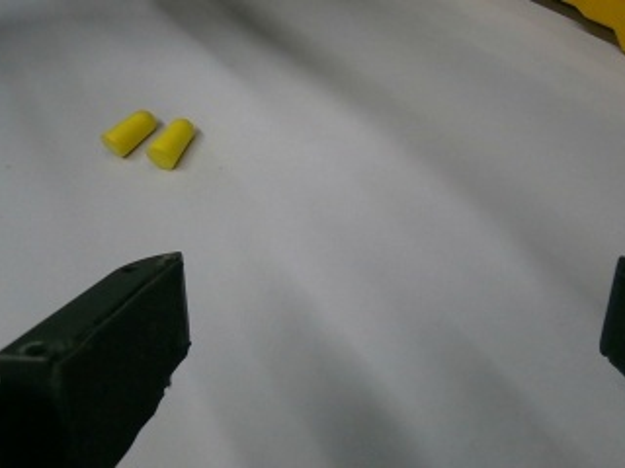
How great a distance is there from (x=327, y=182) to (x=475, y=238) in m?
0.063

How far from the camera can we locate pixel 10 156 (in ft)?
0.725

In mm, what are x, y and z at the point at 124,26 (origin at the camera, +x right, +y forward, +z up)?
(-117, 275, 130)

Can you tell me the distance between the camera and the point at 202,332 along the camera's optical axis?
14.9 cm

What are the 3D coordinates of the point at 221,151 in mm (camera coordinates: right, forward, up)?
(-41, 197, 38)

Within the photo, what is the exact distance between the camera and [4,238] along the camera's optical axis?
0.190 meters

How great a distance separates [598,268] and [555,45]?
0.123 m

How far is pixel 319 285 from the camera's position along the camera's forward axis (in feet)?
0.493

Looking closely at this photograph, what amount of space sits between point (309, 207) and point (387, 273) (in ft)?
0.141

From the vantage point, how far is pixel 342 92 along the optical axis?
0.672 feet

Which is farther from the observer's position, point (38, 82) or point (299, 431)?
point (38, 82)

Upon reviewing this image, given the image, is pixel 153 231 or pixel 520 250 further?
pixel 153 231

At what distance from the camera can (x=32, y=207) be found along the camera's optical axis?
198mm

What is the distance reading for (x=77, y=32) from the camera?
28.0cm

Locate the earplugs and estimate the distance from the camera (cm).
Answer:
(172,145), 19.2 cm

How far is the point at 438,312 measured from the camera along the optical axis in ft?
0.446

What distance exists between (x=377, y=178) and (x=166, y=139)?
94 mm

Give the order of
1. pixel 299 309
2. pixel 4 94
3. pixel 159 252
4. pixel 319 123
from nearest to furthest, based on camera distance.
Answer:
pixel 299 309
pixel 159 252
pixel 319 123
pixel 4 94
